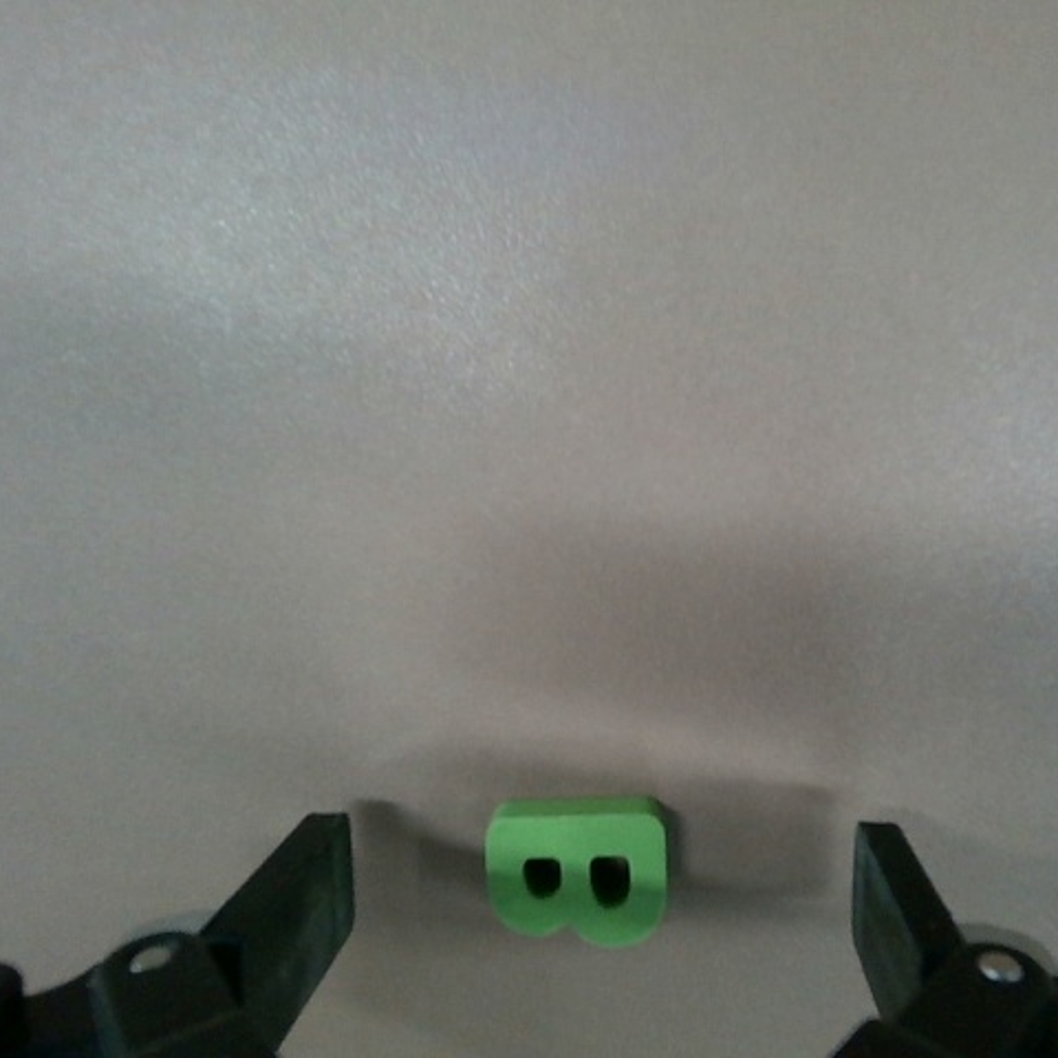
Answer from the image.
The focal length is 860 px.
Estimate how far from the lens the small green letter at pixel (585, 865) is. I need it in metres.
0.146 m from the camera.
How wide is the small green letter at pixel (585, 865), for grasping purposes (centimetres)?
Maybe 3.1 cm.
